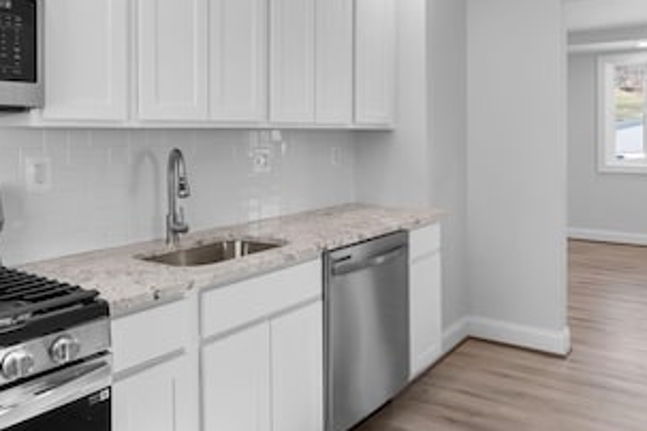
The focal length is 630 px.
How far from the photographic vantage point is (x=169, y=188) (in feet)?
8.76

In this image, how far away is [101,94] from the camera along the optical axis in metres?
2.10

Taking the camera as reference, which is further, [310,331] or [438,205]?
[438,205]

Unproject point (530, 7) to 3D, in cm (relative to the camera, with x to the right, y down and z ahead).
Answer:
(130, -129, 370)

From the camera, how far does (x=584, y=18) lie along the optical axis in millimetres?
5680

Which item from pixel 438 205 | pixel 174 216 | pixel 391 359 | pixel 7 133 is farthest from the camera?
pixel 438 205

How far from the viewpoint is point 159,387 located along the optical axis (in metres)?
2.03

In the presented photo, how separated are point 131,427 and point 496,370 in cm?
235

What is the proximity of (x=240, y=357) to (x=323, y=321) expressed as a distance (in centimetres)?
50

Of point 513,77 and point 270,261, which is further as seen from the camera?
point 513,77

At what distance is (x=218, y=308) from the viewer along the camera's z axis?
7.29 ft

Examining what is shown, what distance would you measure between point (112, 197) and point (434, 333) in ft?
6.43

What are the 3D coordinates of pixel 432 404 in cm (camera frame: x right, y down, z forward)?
(57, 94, 334)

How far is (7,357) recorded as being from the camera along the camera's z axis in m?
1.57

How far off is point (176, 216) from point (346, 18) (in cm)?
138

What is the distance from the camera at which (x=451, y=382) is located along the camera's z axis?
3.58 m

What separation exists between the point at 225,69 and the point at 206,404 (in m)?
1.24

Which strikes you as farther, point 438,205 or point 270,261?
point 438,205

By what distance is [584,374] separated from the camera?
3.63 metres

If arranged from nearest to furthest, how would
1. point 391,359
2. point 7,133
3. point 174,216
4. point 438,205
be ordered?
1. point 7,133
2. point 174,216
3. point 391,359
4. point 438,205

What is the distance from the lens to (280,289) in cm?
248

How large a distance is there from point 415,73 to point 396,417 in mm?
1842

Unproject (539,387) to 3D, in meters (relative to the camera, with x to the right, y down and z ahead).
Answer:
(1.18, 0.91, 3.48)
